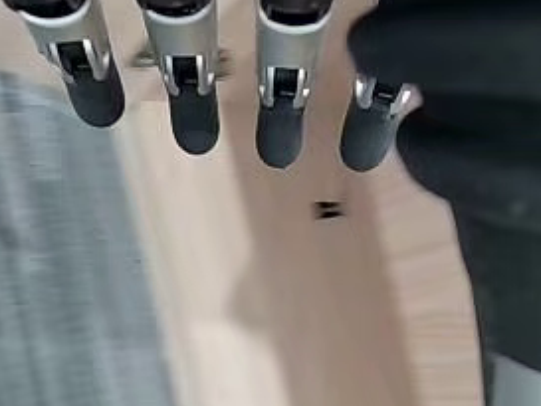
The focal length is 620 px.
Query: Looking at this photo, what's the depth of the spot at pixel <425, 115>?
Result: 2.7 in
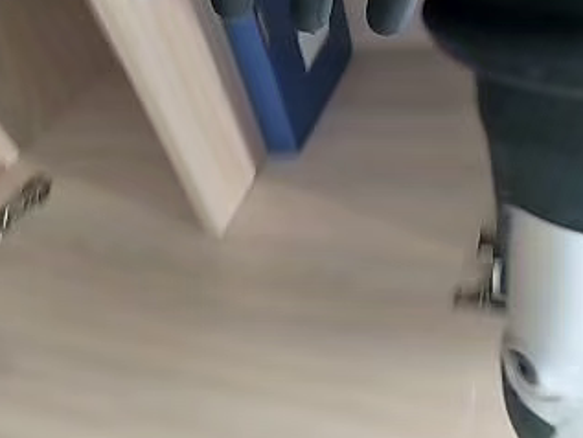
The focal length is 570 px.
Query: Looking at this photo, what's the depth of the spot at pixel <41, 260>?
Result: 23.8 in
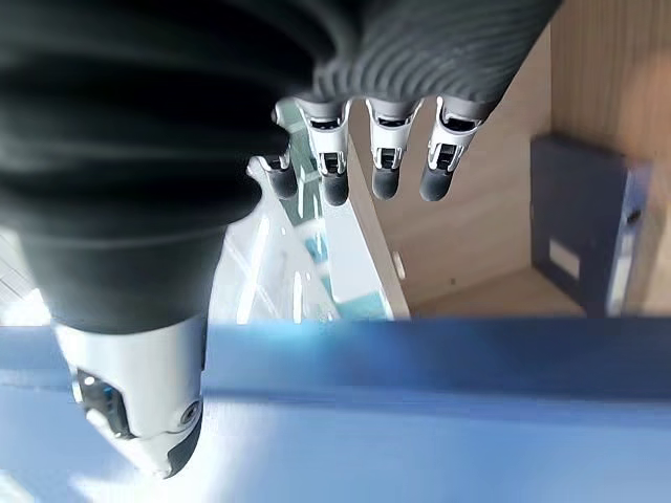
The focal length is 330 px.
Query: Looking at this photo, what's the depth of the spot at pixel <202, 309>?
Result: 2.8 in
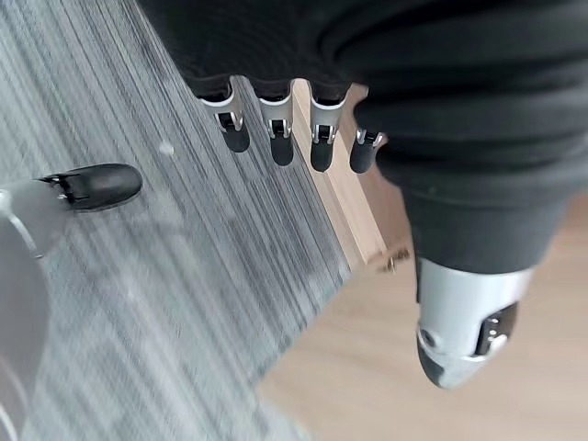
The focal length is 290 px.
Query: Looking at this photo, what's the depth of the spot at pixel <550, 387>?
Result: 12.4 in
